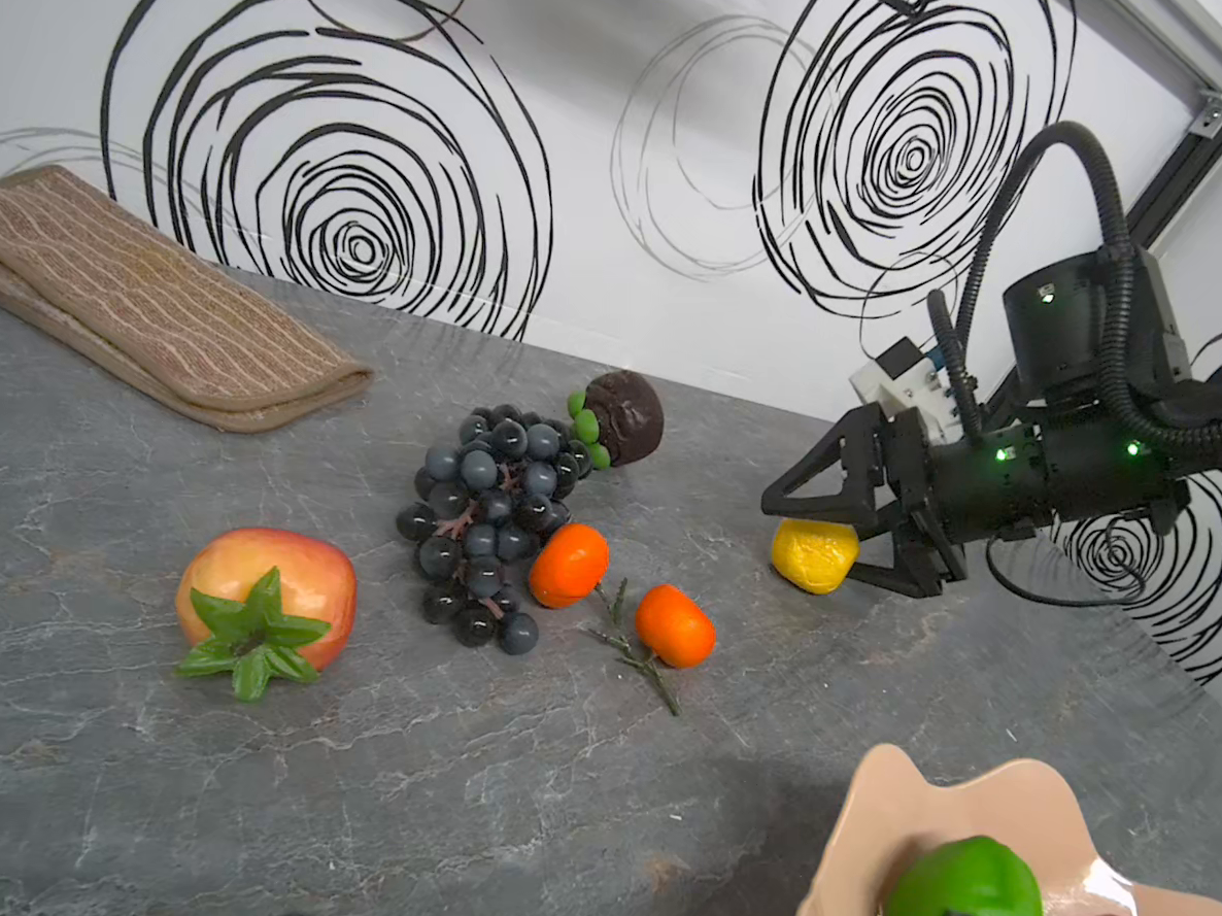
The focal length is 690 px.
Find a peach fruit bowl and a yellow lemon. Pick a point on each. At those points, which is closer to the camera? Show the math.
Peach fruit bowl: at (900, 815), depth ≈ 27.8 cm
Yellow lemon: at (817, 549), depth ≈ 45.5 cm
Depths: 27.8 < 45.5
Answer: peach fruit bowl
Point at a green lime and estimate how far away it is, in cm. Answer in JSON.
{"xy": [969, 876], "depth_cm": 24.5}
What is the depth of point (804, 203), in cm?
65.0
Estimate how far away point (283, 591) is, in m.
0.24
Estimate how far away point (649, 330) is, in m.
0.67
